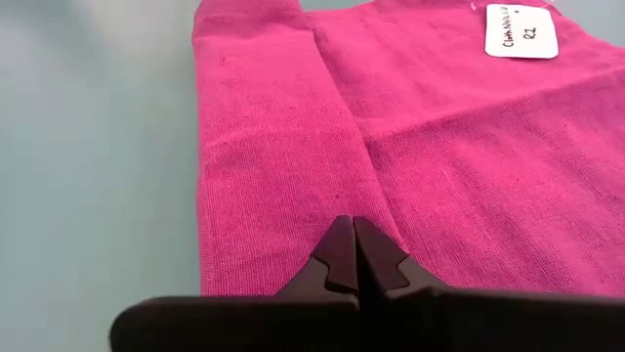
**Camera distance of point [347, 49] in centimetres?**
21.3

**dist point [574, 134] to point [579, 97] in centimetres?**
3.2

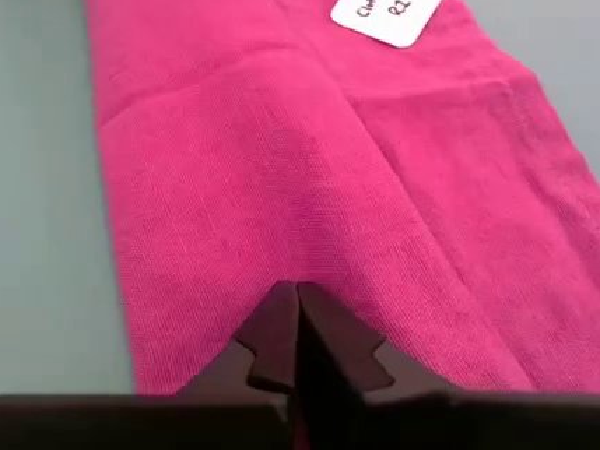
**Camera distance of point [575, 165] in centimetres?**
14.7

**dist point [575, 165] to point [388, 333] in centimetres?**
8.6

